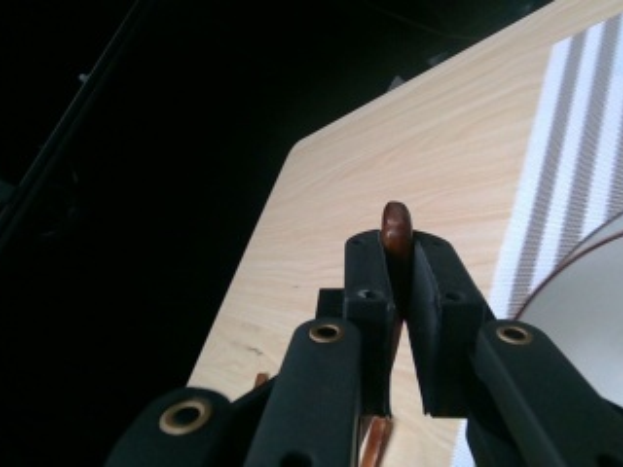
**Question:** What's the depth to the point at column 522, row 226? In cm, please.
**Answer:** Approximately 25.1 centimetres.

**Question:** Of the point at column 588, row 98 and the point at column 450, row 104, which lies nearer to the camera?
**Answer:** The point at column 588, row 98.

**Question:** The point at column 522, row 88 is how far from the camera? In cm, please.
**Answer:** Approximately 30.8 centimetres.

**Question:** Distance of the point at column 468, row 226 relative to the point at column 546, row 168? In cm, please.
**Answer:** Approximately 6.4 centimetres.

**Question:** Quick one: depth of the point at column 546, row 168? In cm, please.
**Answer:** Approximately 25.6 centimetres.

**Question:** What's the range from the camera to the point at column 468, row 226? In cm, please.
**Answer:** Approximately 29.1 centimetres.

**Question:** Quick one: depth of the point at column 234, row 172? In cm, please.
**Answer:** Approximately 129.0 centimetres.

